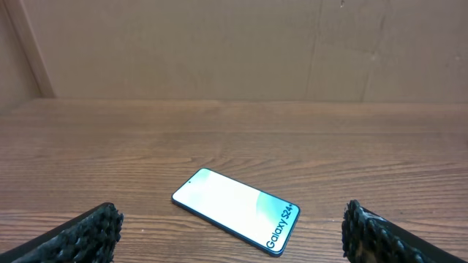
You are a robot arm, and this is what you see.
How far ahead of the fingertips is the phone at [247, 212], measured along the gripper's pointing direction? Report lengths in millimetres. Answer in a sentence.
Along the tool axis, the phone at [247, 212] sits beyond the tool tip by 151 mm.
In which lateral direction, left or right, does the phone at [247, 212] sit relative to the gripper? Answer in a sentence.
Relative to the end effector, the phone at [247, 212] falls on the right.
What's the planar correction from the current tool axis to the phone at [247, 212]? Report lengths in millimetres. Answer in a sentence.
Aligning the claw with the phone at [247, 212] in the gripper frame takes 16 mm to the right and 148 mm down.
